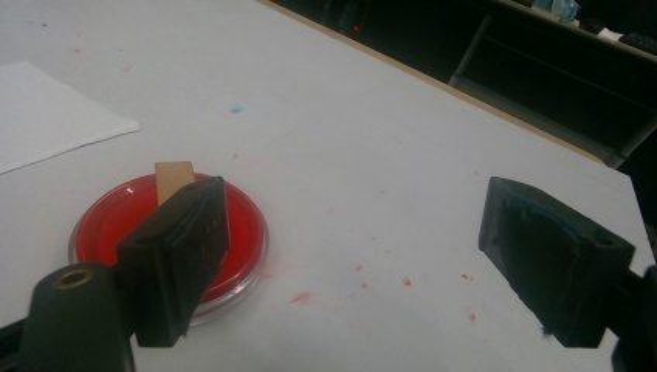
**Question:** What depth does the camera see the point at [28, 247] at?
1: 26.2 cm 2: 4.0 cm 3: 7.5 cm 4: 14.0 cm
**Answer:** 4: 14.0 cm

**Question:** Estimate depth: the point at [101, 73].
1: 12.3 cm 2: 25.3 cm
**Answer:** 2: 25.3 cm

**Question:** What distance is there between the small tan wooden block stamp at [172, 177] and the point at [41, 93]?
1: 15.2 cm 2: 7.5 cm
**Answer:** 1: 15.2 cm

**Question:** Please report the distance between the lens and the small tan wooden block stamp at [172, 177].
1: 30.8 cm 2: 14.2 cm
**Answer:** 2: 14.2 cm

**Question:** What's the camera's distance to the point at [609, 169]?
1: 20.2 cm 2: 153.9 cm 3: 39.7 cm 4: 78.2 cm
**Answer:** 3: 39.7 cm

